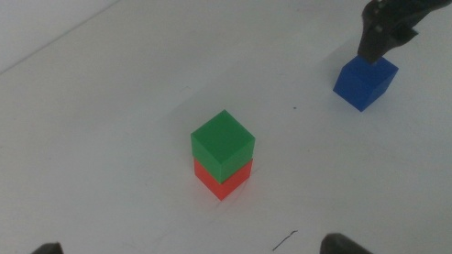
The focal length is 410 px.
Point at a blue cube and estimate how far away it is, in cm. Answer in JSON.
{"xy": [364, 79], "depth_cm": 51.5}
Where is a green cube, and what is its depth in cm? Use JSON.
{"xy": [222, 141], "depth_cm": 42.8}
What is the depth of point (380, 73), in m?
0.515
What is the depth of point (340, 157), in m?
0.528
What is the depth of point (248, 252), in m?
0.483
